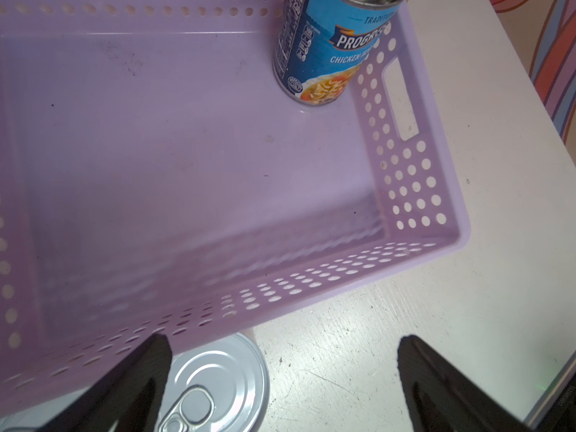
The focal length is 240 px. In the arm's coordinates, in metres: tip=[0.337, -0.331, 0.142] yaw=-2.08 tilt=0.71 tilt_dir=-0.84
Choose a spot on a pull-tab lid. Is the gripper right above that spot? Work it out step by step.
Pull-tab lid: pixel (216, 382)
Where the gripper would land: (262, 322)
Gap right in the image ≈ -0.023 m
Gap up in the image ≈ -0.036 m
Image right, in the arm's axes = (cos(yaw), sin(yaw)) = (cos(-2.08), sin(-2.08)) = (-0.487, -0.873)
Image up, in the arm's axes = (-sin(yaw), cos(yaw)) = (0.873, -0.487)
Move = gap right · image right + gap up · image up = -0.023 · (-0.487, -0.873) + (-0.036) · (0.873, -0.487) = (-0.020, 0.038) m
Target = tip + move = (0.337, -0.331) + (-0.020, 0.038) = (0.317, -0.293) m
Distance to move = √((-0.020)² + 0.038²) = 0.043 m
Lined up (within 0.02 m)? 0.043 ≥ 0.02, so no
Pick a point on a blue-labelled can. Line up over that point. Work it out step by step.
Blue-labelled can: pixel (322, 56)
Where the gripper would land: (262, 322)
Gap right in the image ≈ 0.049 m
Gap up in the image ≈ 0.182 m
Image right, in the arm's axes = (cos(yaw), sin(yaw)) = (cos(-2.08), sin(-2.08)) = (-0.487, -0.873)
Image up, in the arm's axes = (-sin(yaw), cos(yaw)) = (0.873, -0.487)
Move = gap right · image right + gap up · image up = 0.049 · (-0.487, -0.873) + 0.182 · (0.873, -0.487) = (0.135, -0.131) m
Target = tip + move = (0.337, -0.331) + (0.135, -0.131) = (0.472, -0.462) m
Distance to move = √(0.135² + (-0.131)²) = 0.188 m
Lined up to begin with (within 0.02 m)? 0.188 ≥ 0.02, so no
